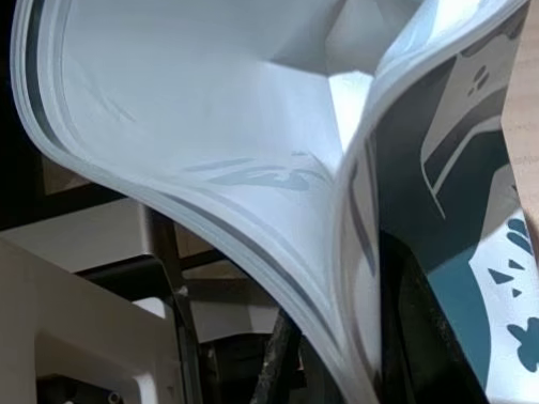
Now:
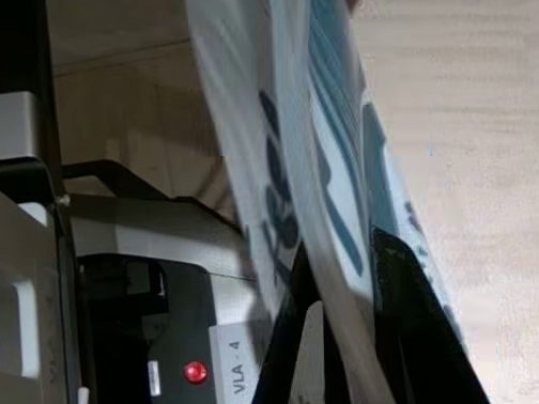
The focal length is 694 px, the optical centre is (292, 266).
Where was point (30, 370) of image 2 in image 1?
out of view
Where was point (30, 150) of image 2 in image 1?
[146, 248]
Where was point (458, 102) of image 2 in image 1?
out of view
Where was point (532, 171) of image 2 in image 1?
out of view
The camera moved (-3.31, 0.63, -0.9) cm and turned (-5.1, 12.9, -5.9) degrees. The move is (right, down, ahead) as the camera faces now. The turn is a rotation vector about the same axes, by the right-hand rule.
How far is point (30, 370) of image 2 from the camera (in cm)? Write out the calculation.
Same point in image 1: out of view, so can't triangulate
Depth by eye ~ 42.5 cm
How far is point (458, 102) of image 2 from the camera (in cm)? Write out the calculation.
Same point in image 1: out of view, so can't triangulate
Depth by eye ~ 34.0 cm
